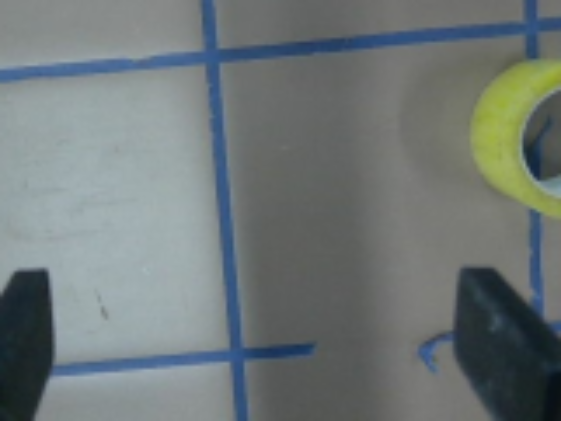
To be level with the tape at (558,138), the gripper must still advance 360 mm.
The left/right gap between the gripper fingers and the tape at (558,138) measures 252 mm right.
